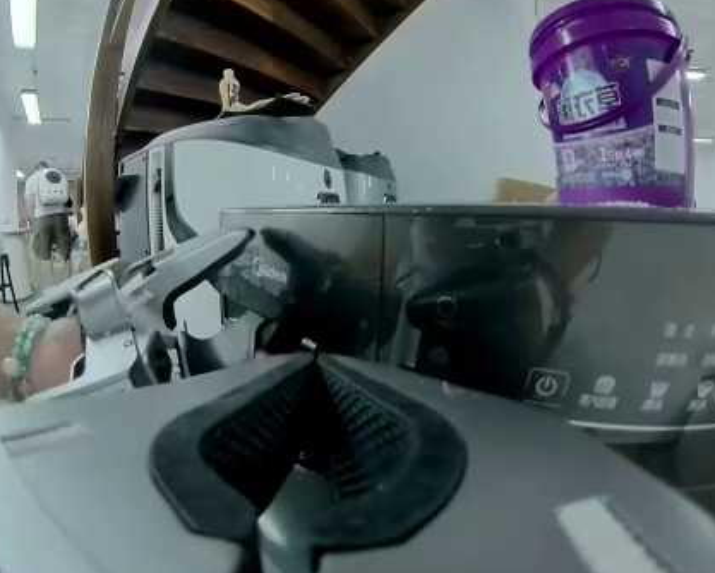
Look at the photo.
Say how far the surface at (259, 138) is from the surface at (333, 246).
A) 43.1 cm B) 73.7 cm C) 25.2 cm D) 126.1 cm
A
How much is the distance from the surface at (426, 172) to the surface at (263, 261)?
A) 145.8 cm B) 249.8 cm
A
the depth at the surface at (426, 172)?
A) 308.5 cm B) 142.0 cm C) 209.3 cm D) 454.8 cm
B
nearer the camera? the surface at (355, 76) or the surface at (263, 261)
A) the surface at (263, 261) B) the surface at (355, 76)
A
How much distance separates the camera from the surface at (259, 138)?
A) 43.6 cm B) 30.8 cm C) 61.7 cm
A
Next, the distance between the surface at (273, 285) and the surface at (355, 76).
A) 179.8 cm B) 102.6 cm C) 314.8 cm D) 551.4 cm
A
